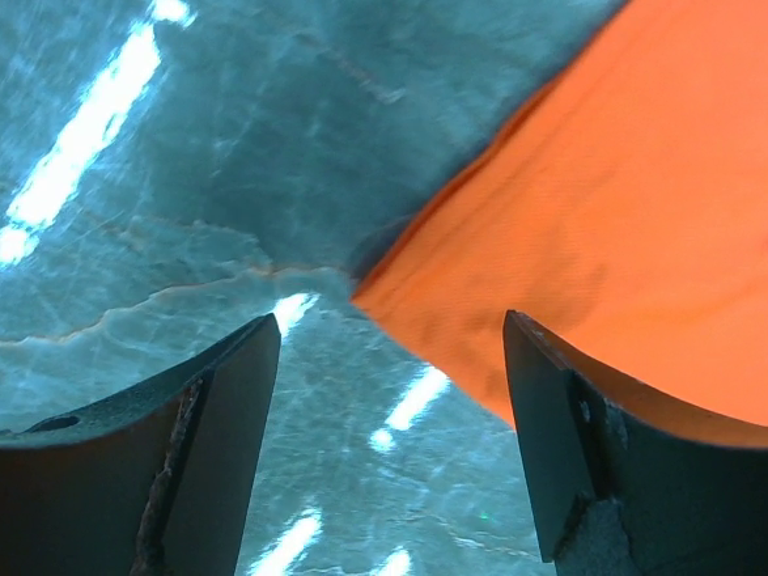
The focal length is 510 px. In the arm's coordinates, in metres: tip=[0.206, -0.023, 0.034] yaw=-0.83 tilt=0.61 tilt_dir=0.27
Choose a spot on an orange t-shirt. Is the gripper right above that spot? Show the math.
Orange t-shirt: at (629, 215)
Where the gripper would land: (365, 293)
Error right in the image ≈ 0.103 m
Error up in the image ≈ 0.019 m
Image right, in the arm's axes = (cos(yaw), sin(yaw)) = (cos(-0.83), sin(-0.83)) = (0.675, -0.738)
Image up, in the arm's axes = (-sin(yaw), cos(yaw)) = (0.738, 0.675)
Move = error right · image right + error up · image up = 0.103 · (0.675, -0.738) + 0.019 · (0.738, 0.675) = (0.084, -0.063) m
New position = tip + move = (0.206, -0.023) + (0.084, -0.063) = (0.290, -0.086) m
Length of the move = √(0.084² + (-0.063)²) = 0.105 m
Lined up (within 0.02 m)? 0.105 ≥ 0.02, so no
